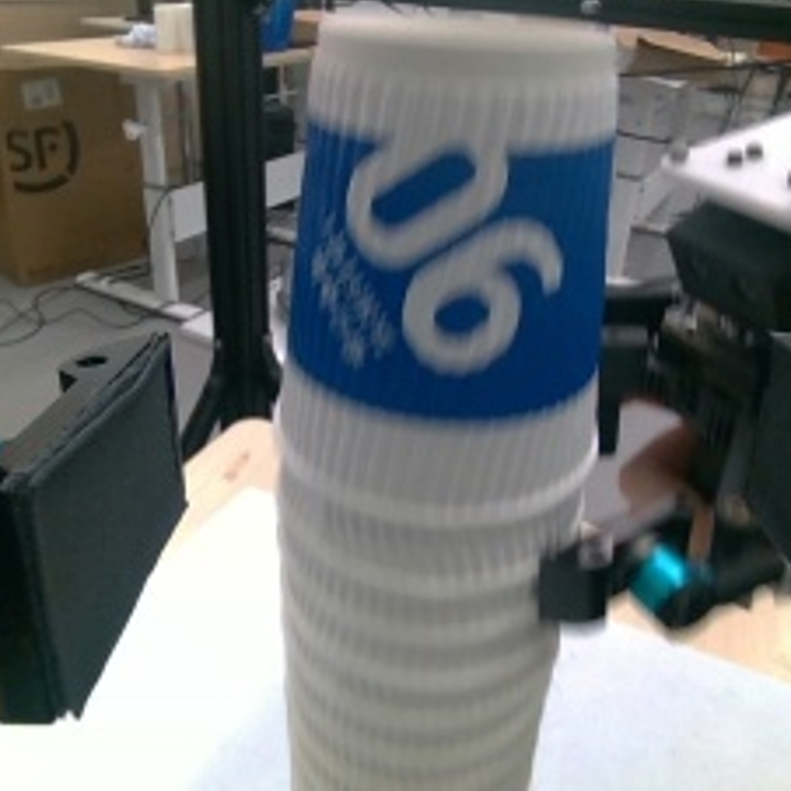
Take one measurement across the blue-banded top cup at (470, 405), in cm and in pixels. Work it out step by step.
Actual size ≈ 6.8 cm
Edges: (278, 395), (593, 413)
Apparent size = sqrt((593 - 278)^2 + (413 - 395)^2) = 316 px
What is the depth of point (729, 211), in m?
0.208
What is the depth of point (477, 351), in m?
0.142
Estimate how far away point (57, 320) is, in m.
2.227
